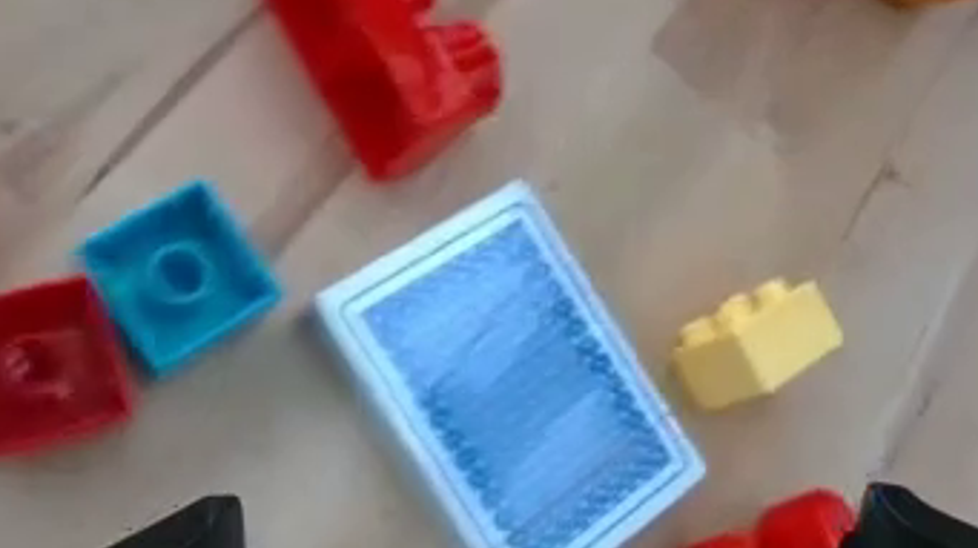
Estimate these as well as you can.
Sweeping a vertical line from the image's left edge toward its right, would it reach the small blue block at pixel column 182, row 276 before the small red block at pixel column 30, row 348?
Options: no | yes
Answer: no
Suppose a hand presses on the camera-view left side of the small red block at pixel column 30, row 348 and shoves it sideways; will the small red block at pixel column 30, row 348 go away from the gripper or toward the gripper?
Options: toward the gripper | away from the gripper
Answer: toward the gripper
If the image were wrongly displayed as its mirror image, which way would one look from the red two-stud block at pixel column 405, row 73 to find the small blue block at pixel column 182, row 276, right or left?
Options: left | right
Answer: right
